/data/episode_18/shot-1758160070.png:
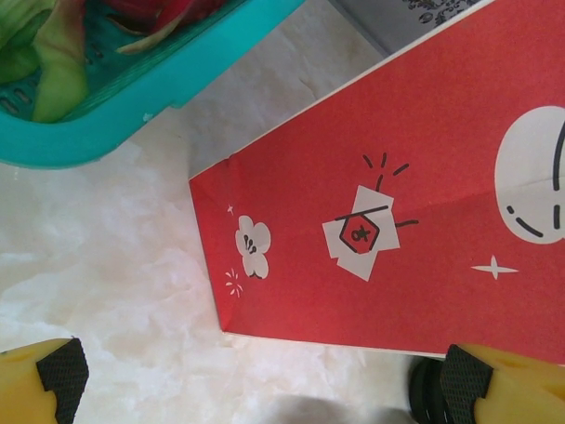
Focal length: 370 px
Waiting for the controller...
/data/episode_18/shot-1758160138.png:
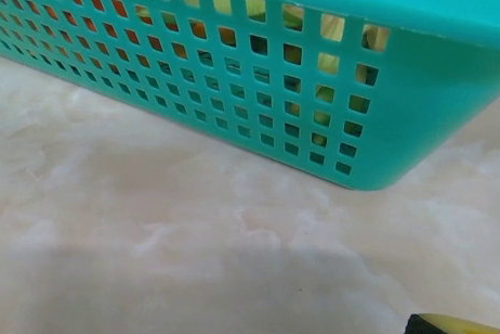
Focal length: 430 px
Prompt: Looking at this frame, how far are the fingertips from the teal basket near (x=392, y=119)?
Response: 84 mm

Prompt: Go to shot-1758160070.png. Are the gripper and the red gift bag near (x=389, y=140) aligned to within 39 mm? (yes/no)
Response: no

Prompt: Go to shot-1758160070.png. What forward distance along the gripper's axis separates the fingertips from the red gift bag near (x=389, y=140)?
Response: 68 mm

